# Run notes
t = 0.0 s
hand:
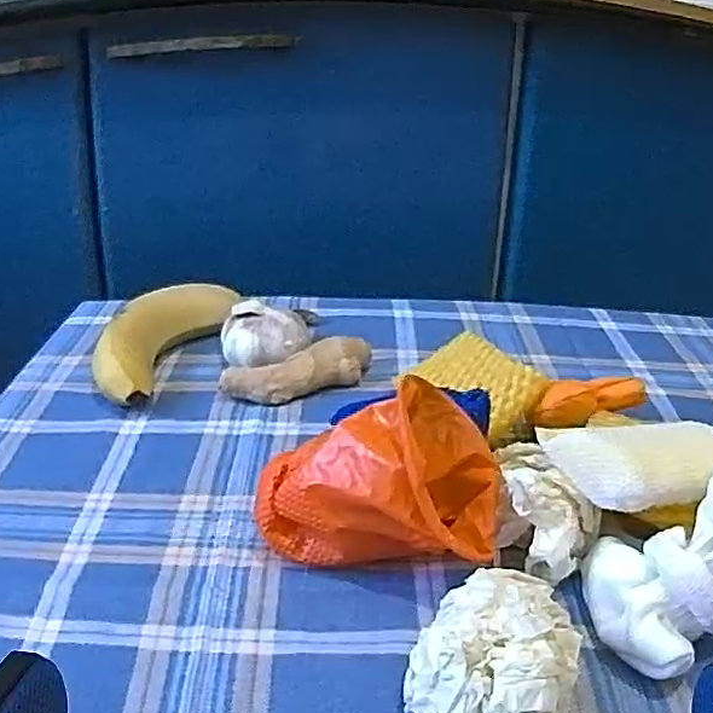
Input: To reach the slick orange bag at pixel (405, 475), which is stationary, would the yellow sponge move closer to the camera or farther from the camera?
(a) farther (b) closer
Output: b
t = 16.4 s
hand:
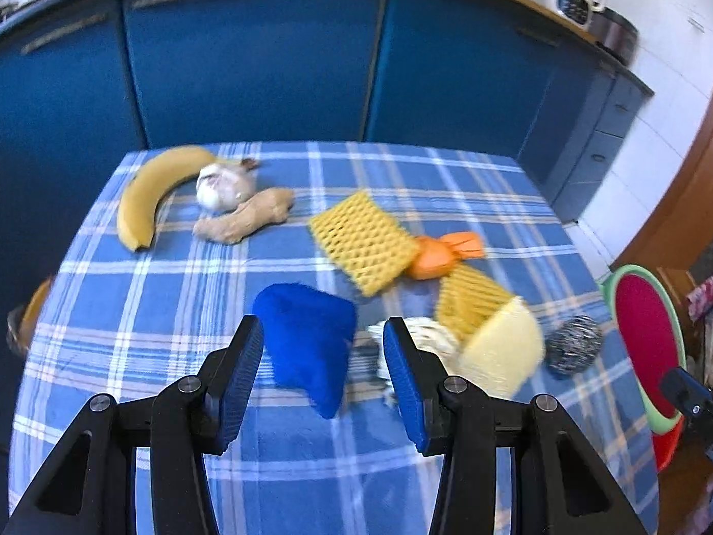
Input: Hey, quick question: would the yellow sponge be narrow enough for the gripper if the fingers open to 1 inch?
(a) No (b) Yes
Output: a
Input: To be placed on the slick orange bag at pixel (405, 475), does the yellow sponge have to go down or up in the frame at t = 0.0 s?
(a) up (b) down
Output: b
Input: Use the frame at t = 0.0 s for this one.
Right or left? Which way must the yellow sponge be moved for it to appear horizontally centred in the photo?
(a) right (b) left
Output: b
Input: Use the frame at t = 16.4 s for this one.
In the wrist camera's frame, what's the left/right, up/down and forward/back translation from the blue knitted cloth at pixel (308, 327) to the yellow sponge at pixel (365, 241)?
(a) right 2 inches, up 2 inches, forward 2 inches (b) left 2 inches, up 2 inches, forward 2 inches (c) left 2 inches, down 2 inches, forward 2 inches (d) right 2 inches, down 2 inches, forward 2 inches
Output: a
